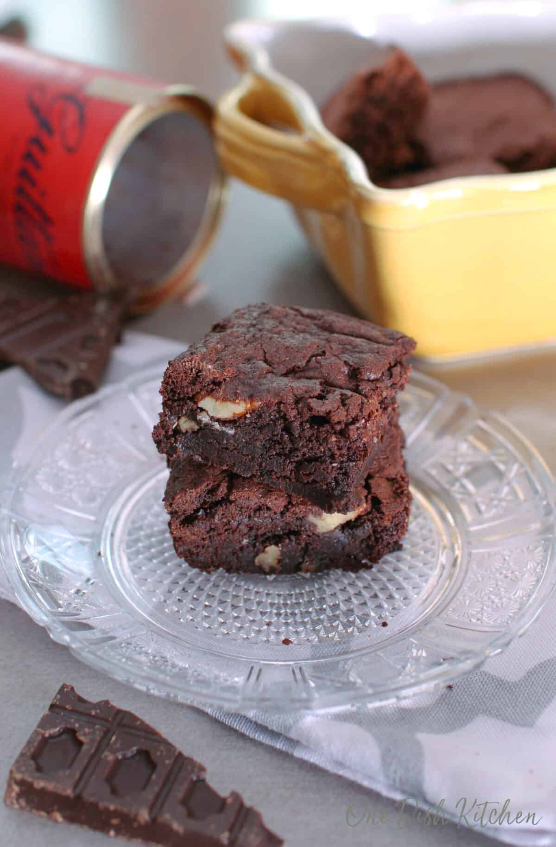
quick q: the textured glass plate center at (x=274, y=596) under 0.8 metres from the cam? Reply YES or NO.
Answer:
YES
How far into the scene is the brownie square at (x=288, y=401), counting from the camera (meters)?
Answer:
0.336 metres
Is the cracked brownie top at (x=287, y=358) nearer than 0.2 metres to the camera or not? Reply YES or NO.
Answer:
NO
